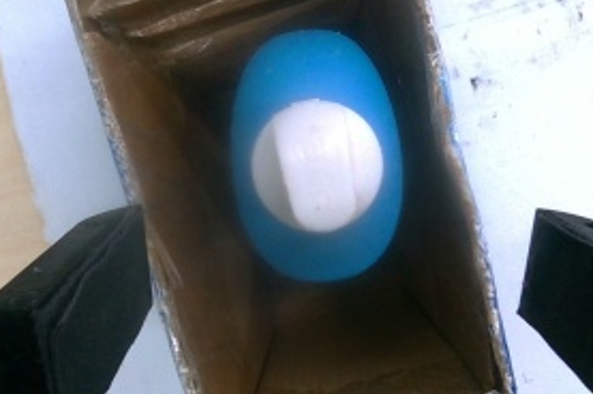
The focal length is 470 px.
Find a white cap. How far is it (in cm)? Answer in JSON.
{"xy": [317, 157], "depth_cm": 10.8}
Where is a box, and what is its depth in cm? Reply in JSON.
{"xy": [324, 367], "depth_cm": 21.1}
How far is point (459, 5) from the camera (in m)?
0.300
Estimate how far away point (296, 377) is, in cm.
21.0
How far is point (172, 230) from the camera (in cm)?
16.5
